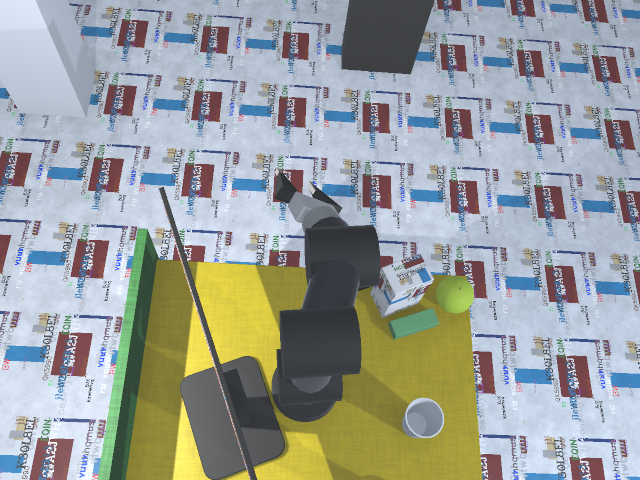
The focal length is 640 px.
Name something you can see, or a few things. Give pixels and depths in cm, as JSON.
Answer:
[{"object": "block", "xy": [413, 323], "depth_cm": 140.6}, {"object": "cup", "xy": [423, 419], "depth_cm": 134.5}]

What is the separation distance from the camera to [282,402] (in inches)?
47.19

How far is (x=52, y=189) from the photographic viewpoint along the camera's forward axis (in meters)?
2.43

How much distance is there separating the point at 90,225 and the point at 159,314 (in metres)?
1.13

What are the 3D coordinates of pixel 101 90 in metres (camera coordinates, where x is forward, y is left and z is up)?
(2.636, 0.906, 0.620)

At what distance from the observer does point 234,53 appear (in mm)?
2770

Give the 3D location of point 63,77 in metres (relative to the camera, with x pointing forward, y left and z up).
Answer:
(2.342, 0.945, 0.599)

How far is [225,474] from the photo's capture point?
1.26m

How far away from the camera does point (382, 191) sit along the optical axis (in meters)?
2.54

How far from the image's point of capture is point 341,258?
1.06 meters

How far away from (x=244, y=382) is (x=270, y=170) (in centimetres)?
133.5

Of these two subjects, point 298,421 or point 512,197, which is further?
point 512,197

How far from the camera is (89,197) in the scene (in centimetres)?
243.1

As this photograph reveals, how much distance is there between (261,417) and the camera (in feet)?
4.31

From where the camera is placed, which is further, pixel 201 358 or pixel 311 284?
pixel 201 358

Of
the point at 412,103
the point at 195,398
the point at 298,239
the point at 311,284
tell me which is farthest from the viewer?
the point at 412,103

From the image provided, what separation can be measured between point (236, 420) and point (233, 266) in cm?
65.1

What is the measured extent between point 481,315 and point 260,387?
1253mm
